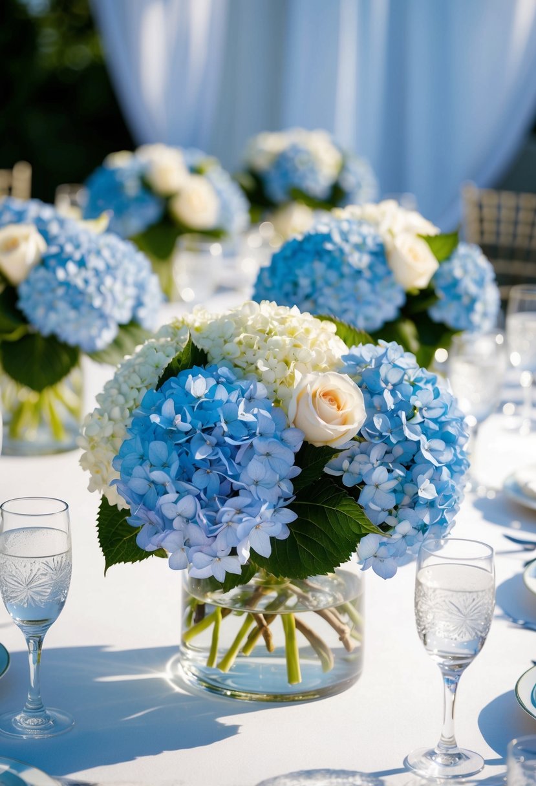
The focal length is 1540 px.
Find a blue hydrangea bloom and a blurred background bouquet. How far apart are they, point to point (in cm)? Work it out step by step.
Blue hydrangea bloom: pixel (403, 454), depth ≈ 119.1 cm
Blurred background bouquet: pixel (302, 177), depth ≈ 314.9 cm
Gap across the image ≈ 49.0 cm
Depth gap = 314.9 − 119.1 = 195.8 cm
Total distance = √(gap across the image² + depth gap²) = √(49.0² + 195.8²) = 201.8 cm
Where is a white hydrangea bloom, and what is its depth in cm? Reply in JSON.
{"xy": [123, 406], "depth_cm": 122.7}
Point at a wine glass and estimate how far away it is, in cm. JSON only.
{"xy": [452, 634], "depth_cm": 112.7}
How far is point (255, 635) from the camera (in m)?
1.269
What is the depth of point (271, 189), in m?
3.212
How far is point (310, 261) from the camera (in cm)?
174.8
